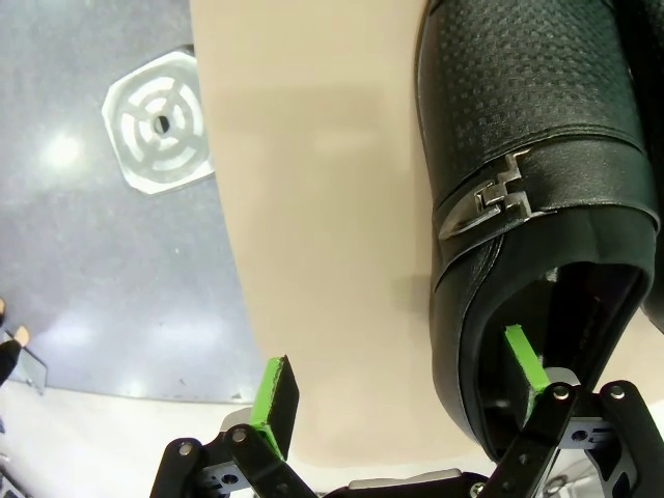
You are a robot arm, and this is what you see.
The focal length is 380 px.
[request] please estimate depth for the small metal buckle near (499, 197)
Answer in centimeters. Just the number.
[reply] 10.8
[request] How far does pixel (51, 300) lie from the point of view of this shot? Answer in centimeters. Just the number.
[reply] 137.4
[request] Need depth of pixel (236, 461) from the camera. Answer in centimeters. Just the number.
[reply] 8.6
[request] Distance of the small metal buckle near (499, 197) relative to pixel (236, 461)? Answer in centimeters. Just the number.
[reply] 10.7
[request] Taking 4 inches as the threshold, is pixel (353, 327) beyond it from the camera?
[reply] yep
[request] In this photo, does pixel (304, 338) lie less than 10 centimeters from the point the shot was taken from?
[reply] nope
